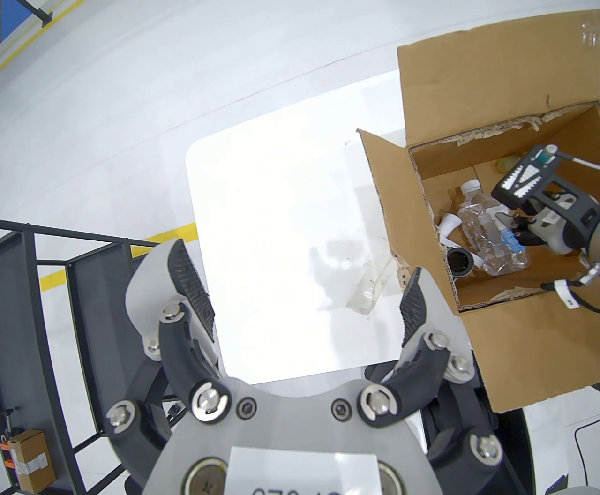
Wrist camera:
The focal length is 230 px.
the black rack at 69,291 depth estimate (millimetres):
946
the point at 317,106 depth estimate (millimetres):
504
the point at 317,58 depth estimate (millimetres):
1190
